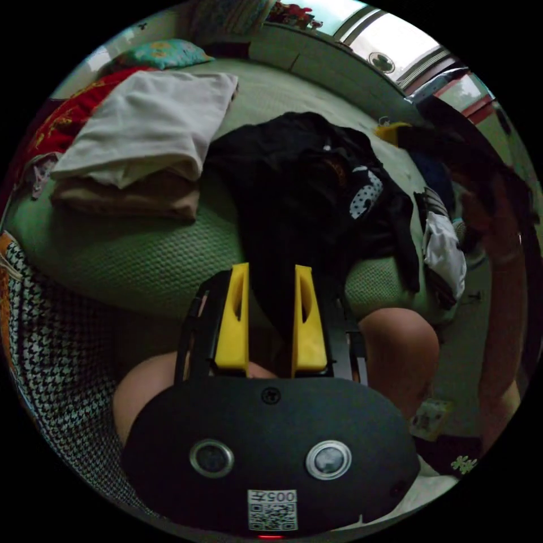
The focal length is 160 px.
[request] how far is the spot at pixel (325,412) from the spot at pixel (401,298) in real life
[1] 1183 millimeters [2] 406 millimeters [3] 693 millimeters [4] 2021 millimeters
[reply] 2
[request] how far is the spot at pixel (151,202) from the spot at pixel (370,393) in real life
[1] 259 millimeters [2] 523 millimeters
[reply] 1
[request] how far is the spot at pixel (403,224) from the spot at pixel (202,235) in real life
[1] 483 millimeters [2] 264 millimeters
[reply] 1
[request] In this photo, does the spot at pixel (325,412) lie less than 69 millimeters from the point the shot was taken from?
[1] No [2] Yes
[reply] 2
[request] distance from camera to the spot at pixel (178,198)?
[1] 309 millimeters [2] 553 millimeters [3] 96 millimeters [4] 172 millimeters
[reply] 4
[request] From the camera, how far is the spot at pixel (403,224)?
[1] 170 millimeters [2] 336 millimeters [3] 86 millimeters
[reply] 2
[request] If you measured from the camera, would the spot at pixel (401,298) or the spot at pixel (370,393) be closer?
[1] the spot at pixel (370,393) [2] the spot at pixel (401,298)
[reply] 1
